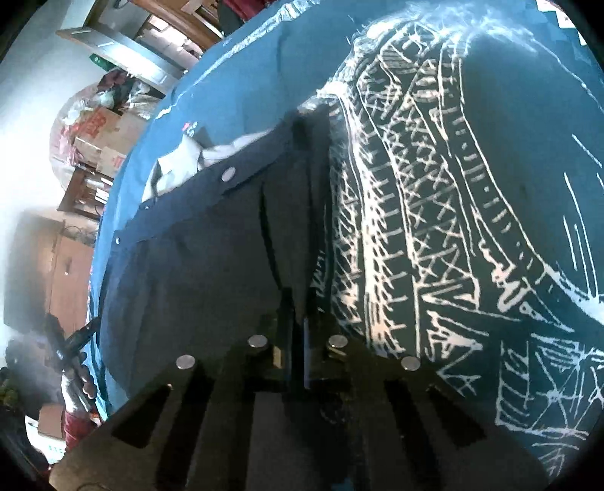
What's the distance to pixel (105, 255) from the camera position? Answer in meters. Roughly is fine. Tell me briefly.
Around 0.49 metres.
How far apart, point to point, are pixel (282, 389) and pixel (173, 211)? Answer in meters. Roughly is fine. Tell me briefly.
Best guess: 0.24 metres.
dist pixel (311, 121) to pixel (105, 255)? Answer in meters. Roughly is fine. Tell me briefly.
Estimated: 0.66 metres.
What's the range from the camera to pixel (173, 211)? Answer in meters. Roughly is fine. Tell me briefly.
It's roughly 0.24 metres from the lens.
